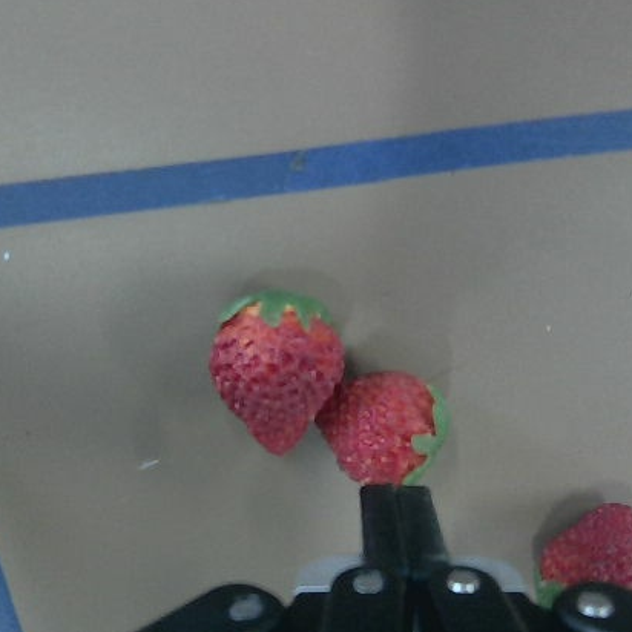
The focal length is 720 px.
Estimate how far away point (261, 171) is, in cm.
17.3
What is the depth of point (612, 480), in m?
0.220
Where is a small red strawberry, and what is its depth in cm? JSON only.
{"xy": [276, 356], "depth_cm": 16.9}
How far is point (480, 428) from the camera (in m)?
0.207
